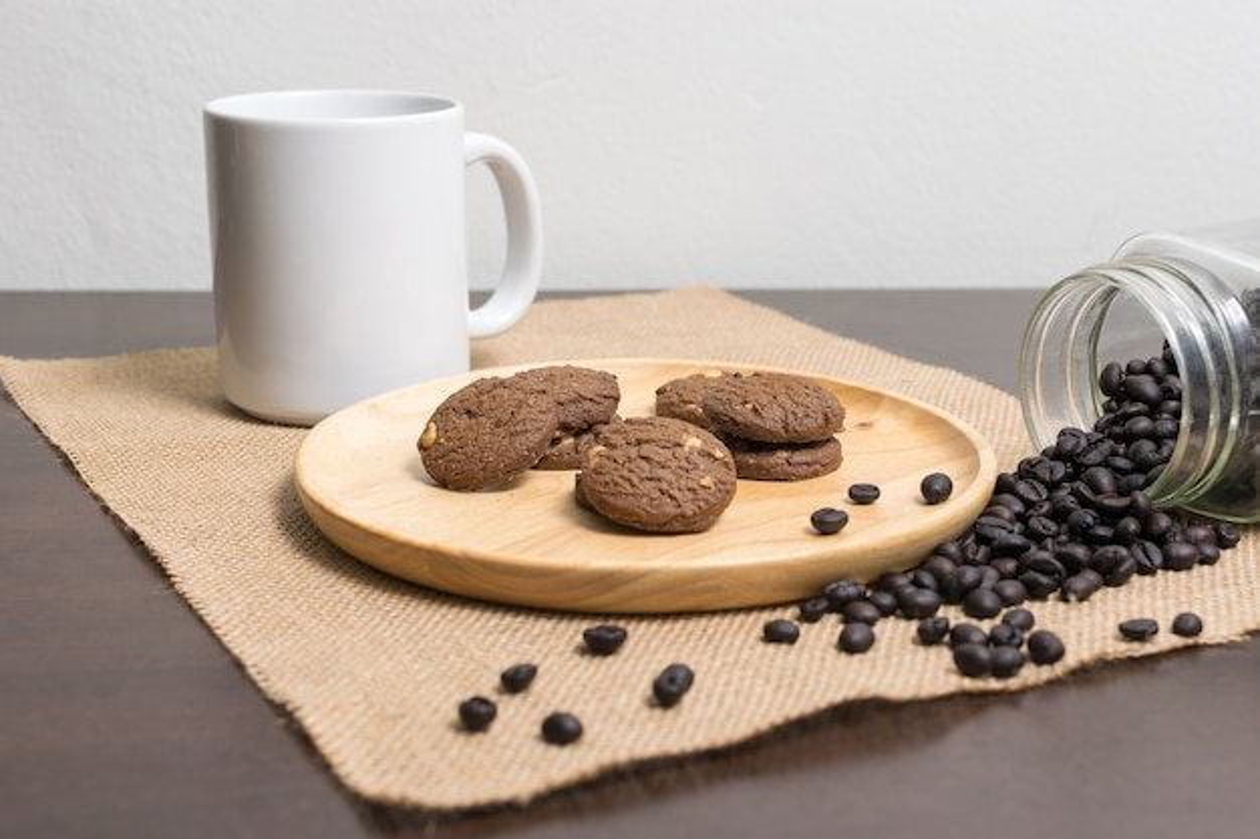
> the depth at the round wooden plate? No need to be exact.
621mm.
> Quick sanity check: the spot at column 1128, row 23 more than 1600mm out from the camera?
No.
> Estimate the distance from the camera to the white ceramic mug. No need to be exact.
755mm.
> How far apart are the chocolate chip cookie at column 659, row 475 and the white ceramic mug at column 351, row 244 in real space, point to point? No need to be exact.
162mm.
